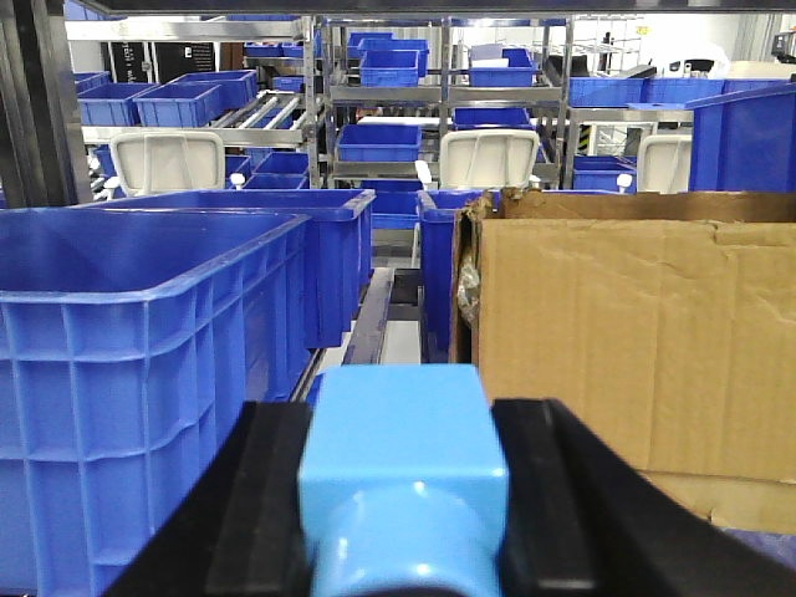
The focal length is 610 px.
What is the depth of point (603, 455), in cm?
9.4
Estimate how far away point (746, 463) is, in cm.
36.2
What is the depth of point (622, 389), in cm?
36.0
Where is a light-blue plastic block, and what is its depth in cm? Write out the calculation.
Position in the image: (402, 460)
Endpoints: (299, 480), (508, 480)
Size in pixels = 508 - 299 = 209 px
True size ~ 2.9 cm
Distance = focal length * true size / size in pixels = 610 * 2.9 / 209 = 8.5 cm
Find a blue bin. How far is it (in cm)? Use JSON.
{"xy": [138, 360], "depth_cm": 29.0}
